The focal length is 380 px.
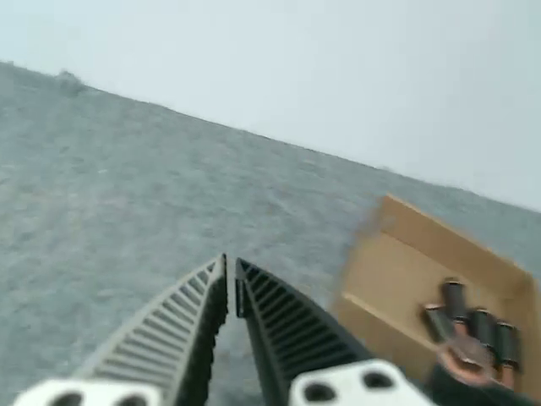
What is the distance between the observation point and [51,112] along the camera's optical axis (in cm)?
39.0

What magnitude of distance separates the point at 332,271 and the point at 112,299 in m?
0.173

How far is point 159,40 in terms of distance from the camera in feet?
1.475

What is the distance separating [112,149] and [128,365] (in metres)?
0.329

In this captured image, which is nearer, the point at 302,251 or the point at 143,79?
the point at 302,251

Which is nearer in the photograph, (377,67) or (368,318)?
(368,318)

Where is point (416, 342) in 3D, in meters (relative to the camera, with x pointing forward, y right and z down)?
(0.279, 0.107, 0.100)

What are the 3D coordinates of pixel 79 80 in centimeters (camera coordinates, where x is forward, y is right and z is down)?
(44.9, -22.1, -14.5)

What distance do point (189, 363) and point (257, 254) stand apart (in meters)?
0.237

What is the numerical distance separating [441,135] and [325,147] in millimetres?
154

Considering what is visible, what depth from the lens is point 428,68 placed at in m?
0.453

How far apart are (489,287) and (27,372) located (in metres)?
0.407

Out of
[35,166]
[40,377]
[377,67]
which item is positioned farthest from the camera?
[377,67]

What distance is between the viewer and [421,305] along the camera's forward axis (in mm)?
353

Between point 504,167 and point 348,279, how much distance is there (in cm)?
35.9

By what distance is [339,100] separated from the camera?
486mm

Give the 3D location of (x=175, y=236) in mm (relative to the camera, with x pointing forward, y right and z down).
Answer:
(310, -76, 26)

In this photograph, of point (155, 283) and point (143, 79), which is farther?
point (143, 79)

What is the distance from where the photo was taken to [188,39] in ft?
1.467

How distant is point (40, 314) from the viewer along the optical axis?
0.784 ft

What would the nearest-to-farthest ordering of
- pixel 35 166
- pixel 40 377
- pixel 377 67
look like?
pixel 40 377
pixel 35 166
pixel 377 67

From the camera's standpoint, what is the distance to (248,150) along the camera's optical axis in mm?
425

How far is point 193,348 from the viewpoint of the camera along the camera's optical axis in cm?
8.6
